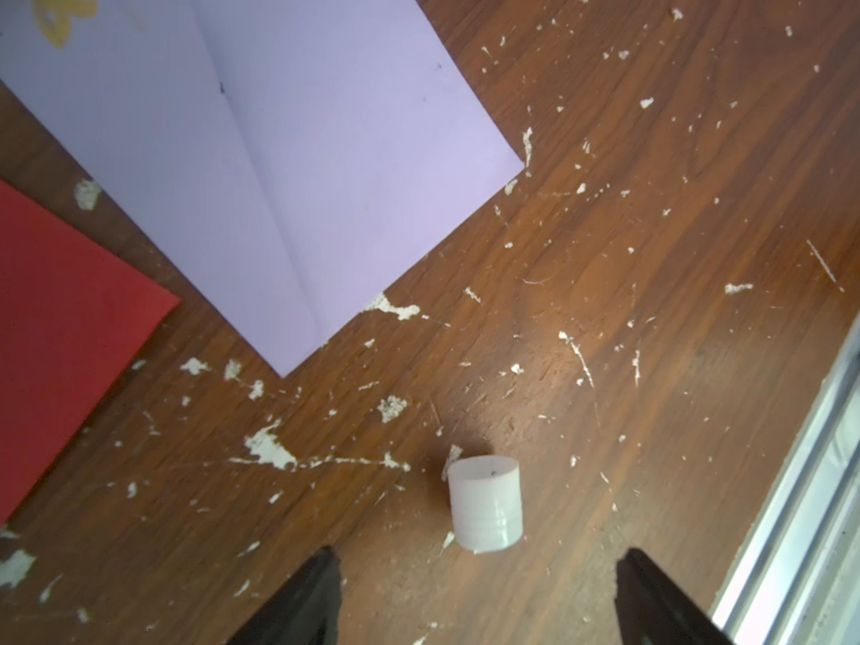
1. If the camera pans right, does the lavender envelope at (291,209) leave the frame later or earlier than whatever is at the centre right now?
earlier
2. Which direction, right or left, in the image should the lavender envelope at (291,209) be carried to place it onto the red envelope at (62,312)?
left
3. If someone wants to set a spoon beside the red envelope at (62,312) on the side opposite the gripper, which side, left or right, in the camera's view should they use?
left
